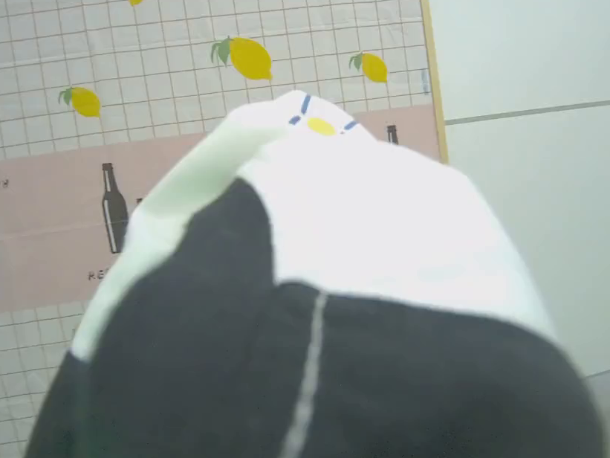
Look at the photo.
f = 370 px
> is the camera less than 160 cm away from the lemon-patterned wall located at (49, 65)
Yes.
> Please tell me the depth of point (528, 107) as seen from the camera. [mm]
1001 mm.
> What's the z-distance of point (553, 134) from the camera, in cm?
102 cm.
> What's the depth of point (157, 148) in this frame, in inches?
29 in.
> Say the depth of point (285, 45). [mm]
737 mm.
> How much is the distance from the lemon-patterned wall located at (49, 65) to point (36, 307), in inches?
19 in.
